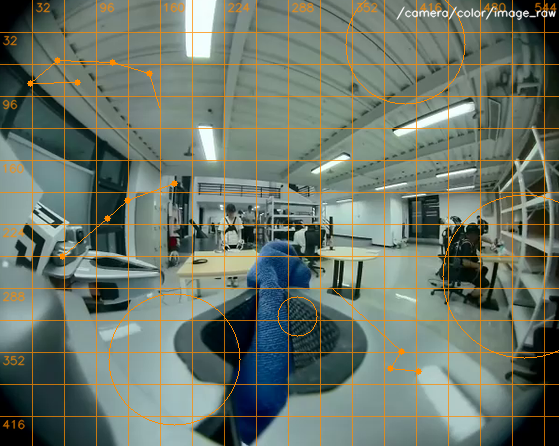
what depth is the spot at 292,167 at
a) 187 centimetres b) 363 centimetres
b) 363 centimetres
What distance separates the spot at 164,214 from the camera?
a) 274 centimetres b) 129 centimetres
a) 274 centimetres
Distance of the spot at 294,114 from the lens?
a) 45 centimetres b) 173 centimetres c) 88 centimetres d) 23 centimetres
b) 173 centimetres
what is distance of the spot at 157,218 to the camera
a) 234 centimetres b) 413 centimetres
a) 234 centimetres
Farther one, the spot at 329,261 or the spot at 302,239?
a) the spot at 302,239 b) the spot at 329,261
b) the spot at 329,261
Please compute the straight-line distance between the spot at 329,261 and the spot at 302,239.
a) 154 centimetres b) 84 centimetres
a) 154 centimetres
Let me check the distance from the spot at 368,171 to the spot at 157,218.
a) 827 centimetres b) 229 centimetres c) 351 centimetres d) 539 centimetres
d) 539 centimetres
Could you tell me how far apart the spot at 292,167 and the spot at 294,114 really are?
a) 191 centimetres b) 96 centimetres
a) 191 centimetres
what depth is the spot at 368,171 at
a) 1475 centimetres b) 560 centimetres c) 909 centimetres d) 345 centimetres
d) 345 centimetres
